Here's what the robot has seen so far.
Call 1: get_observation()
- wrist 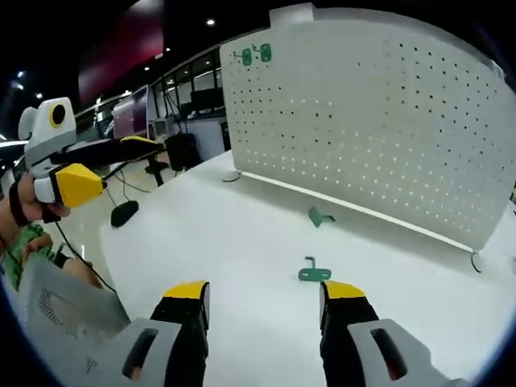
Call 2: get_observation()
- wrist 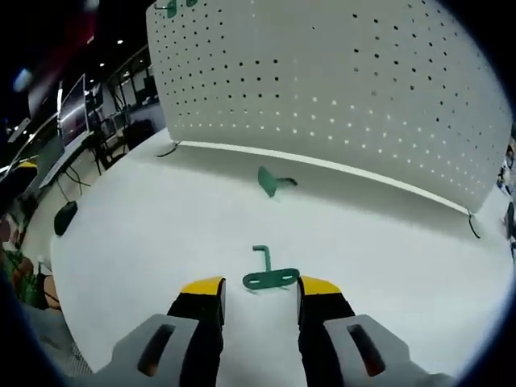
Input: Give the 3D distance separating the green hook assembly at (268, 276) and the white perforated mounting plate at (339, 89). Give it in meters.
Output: 0.219 m
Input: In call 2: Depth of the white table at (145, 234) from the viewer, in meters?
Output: 0.174 m
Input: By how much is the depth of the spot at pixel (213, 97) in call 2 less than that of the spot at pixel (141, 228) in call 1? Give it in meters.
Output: 0.095 m
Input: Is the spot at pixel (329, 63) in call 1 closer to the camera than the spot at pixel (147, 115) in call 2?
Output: Yes
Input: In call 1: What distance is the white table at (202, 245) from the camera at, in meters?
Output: 0.287 m
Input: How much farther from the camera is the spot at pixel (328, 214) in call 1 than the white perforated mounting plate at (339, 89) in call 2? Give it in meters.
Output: 0.164 m
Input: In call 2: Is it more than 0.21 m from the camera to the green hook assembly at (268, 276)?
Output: No
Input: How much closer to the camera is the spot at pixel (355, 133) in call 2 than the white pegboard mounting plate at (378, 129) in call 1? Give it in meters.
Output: 0.038 m
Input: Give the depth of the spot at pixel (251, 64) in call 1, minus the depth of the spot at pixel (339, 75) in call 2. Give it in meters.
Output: 0.160 m
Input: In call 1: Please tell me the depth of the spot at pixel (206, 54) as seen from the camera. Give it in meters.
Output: 3.457 m
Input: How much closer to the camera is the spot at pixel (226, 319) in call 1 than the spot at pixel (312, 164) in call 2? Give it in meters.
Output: 0.075 m
